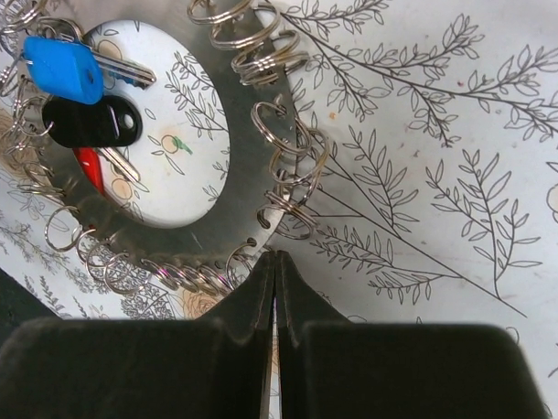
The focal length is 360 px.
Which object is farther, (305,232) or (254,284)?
(305,232)

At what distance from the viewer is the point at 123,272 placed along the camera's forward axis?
200 mm

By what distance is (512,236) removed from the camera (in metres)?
0.112

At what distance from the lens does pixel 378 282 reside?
13.8 cm

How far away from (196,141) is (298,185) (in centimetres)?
4.6

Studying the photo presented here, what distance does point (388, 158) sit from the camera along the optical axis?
118 millimetres

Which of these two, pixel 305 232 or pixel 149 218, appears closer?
pixel 305 232

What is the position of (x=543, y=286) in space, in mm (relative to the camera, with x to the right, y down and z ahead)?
(85, 25, 114)

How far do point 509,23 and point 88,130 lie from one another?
16.0 centimetres

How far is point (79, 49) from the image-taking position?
13.5 cm

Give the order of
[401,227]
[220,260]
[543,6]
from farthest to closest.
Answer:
[220,260], [401,227], [543,6]

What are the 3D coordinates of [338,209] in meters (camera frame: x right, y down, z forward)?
(0.022, 0.000, 0.132)

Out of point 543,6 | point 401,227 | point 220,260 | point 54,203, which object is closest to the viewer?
point 543,6

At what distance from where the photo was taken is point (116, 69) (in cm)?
14.5

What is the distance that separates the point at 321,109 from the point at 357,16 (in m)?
0.029

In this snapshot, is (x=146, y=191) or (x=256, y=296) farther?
(x=146, y=191)

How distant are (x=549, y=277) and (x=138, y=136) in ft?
0.531

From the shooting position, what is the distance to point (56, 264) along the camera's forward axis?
8.93 inches

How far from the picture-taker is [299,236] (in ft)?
0.471

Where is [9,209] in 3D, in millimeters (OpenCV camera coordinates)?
(-170, 0, 224)

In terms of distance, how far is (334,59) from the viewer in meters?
0.113

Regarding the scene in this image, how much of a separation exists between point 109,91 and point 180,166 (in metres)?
0.045

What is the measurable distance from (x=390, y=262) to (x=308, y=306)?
5.6cm
